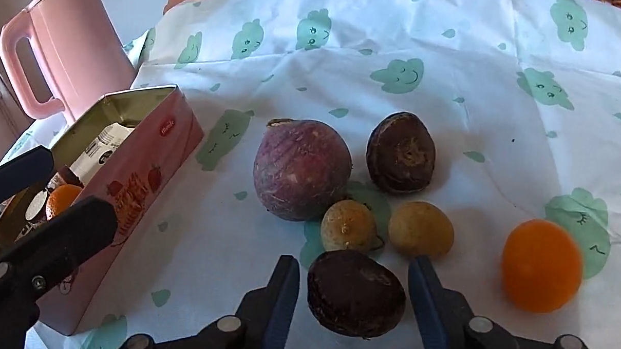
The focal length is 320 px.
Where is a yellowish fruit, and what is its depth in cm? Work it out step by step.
Location: (420, 228)
Edges: (388, 229), (453, 228)
Apparent size = √((453 - 388)² + (229 - 228)²) = 65 px
Physical size ≈ 2.8 cm
Distance from the camera = focal length × physical size / apparent size = 320 × 2.8 / 65 = 13.8 cm
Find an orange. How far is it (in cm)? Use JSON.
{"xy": [540, 256], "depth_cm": 10.3}
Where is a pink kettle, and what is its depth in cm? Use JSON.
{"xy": [97, 71], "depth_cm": 31.5}
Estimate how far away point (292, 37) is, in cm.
33.4
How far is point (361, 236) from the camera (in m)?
0.133
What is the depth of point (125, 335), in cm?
12.2
